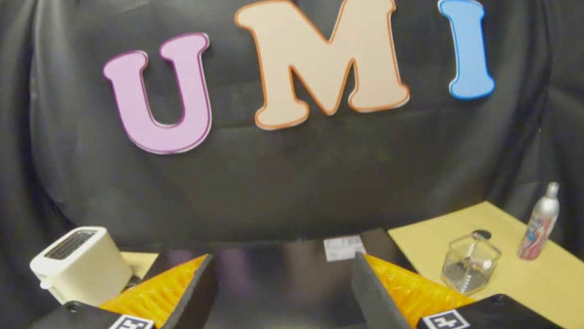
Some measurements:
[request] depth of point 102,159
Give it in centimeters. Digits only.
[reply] 60.5
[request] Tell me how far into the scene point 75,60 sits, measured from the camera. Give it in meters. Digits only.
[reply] 0.511
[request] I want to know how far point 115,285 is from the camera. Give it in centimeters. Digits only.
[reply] 42.7
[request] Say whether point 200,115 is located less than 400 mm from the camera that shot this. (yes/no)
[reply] no
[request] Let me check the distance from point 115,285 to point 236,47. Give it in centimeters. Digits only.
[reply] 63.2
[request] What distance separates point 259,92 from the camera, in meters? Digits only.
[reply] 0.544
